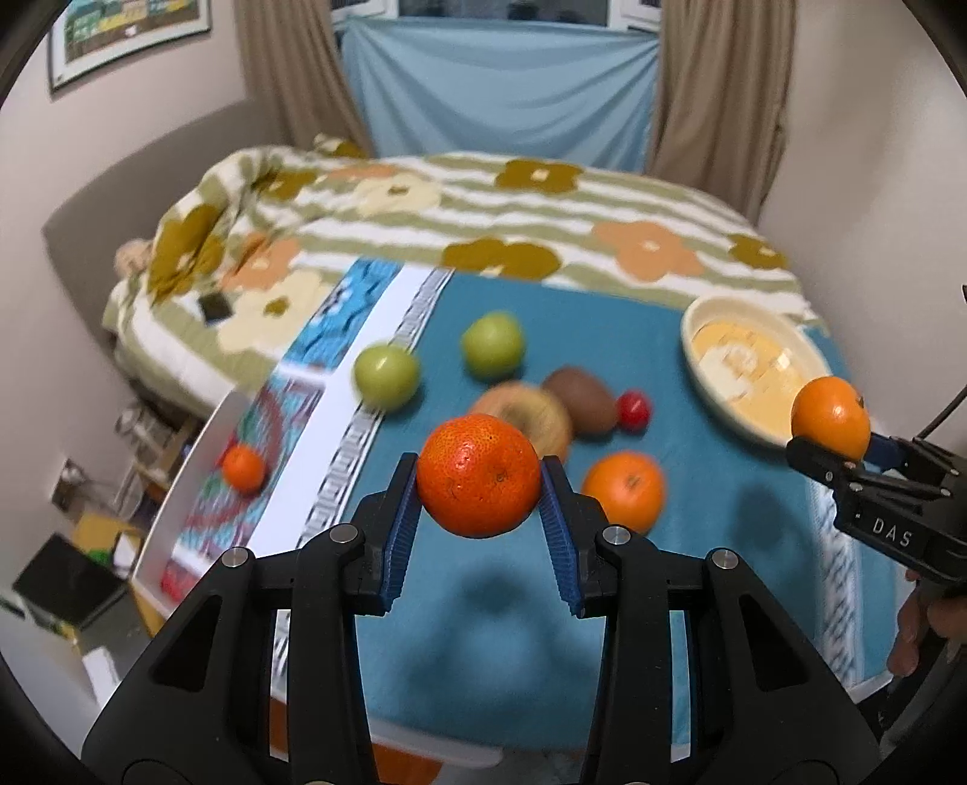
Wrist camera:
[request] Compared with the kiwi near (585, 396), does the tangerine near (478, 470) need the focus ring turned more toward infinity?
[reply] no
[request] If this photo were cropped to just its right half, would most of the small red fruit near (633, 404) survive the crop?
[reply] yes
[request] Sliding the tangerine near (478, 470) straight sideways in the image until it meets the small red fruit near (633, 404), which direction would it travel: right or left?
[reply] right
